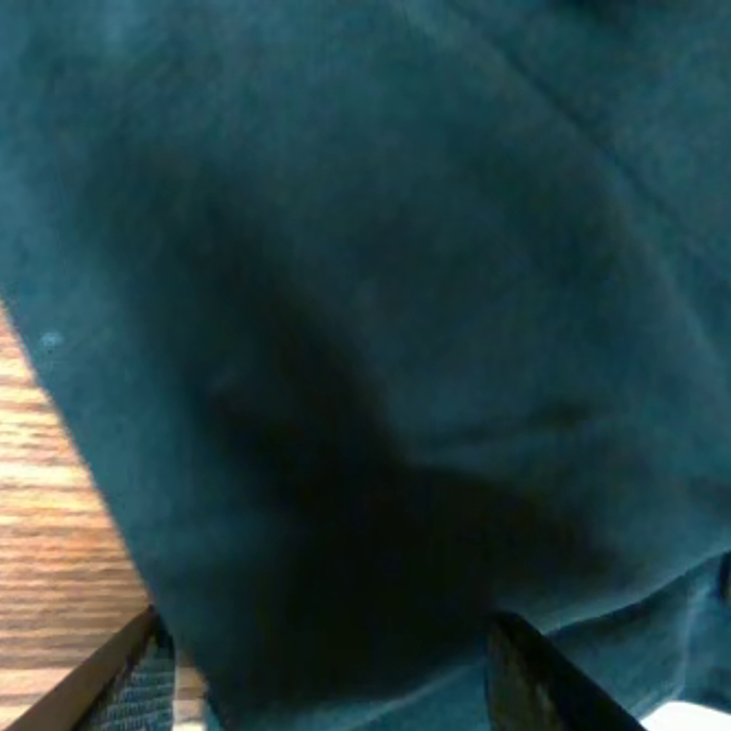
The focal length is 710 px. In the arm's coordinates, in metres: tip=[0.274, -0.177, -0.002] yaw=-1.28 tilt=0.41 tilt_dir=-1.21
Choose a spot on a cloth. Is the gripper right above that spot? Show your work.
Cloth: pixel (493, 281)
Spot straight below the gripper: (304, 604)
Gap right in the image ≈ 0.029 m
Gap up in the image ≈ 0.045 m
Image right, in the arm's axes = (cos(yaw), sin(yaw)) = (cos(-1.28), sin(-1.28)) = (0.287, -0.958)
Image up, in the arm's axes = (-sin(yaw), cos(yaw)) = (0.958, 0.287)
Move = gap right × image right + gap up × image up = 0.029 × (0.287, -0.958) + 0.045 × (0.958, 0.287) = (0.051, -0.015) m
New position = tip + move = (0.274, -0.177) + (0.051, -0.015) = (0.325, -0.192) m
Length of the move = √(0.051² + (-0.015)²) = 0.053 m
Lined up (within 0.02 m)? 0.053 ≥ 0.02, so no
